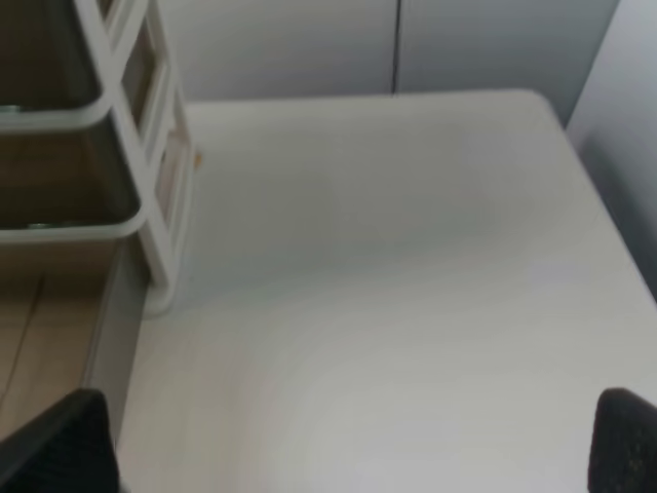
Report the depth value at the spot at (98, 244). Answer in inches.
Close to 18.0 in.
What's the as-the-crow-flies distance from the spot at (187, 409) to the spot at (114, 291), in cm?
My estimate is 9.6 cm.
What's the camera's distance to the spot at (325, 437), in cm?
It's about 42.4 cm away.
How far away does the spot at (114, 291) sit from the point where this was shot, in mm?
Somewhere near 421 mm.
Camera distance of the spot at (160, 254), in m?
The depth is 0.466 m.
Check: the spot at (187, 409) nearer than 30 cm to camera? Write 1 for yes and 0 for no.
0
